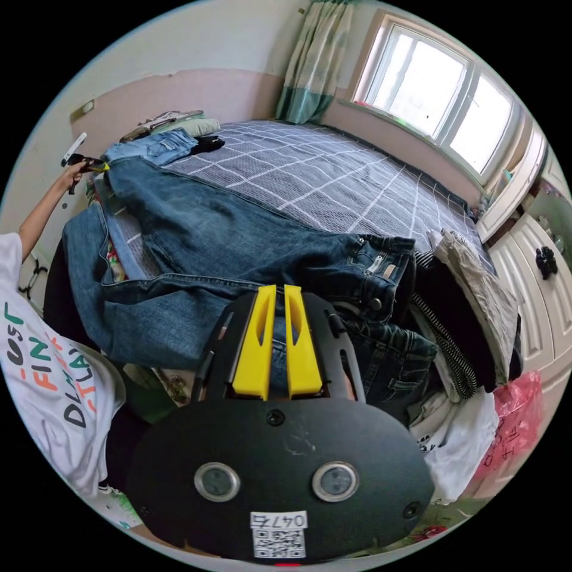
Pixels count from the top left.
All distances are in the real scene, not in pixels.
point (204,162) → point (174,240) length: 442 millimeters.
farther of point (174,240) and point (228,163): Point (228,163).
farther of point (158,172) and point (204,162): Point (204,162).
